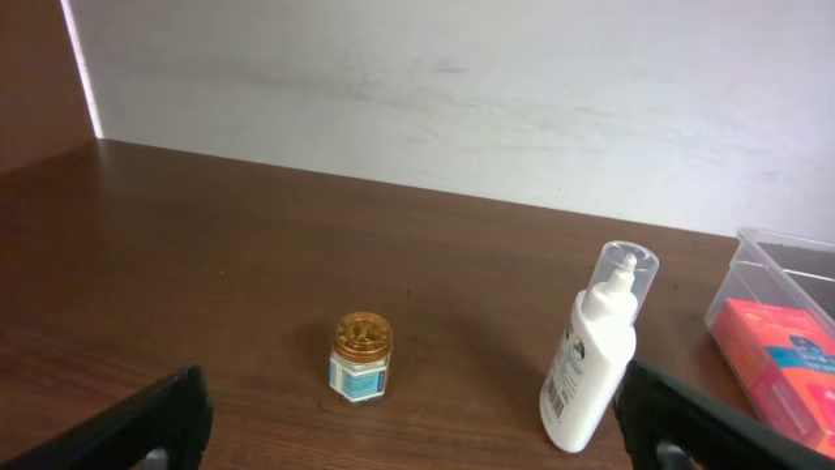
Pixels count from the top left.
If the robot picked up the jar, would it need to carry it left or right to reach the box near [770, 320]?
right

if the fingers only open to 1.5 cm, is the jar narrow enough for them? Yes or no?
No

From the camera's view, to reach the bottle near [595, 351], which way must the box near [770, 320] travel horizontally?
left

Would a robot that picked up the box near [770, 320] and carried it to the bottle need to move it farther from the camera or closer to the camera?
closer

